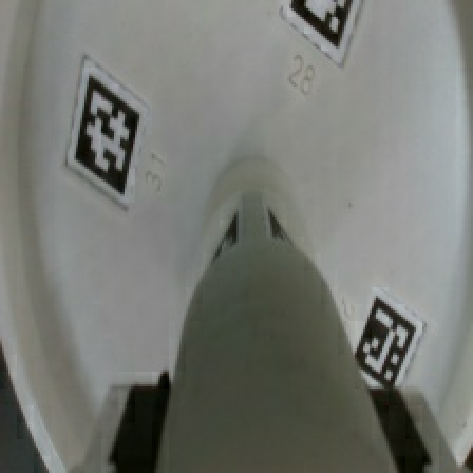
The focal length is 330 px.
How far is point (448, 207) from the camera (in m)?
0.132
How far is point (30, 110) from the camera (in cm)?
12.6
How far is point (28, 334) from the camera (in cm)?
13.7
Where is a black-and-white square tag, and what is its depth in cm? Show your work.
Location: (108, 125)
Edge pixels: (72, 127), (141, 138)
Apparent size = √((141 - 72)² + (138 - 127)²) = 70 px
Physical size ≈ 2.6 cm
Depth = focal length · physical size / apparent size = 330 · 2.6 / 70 = 12.3 cm
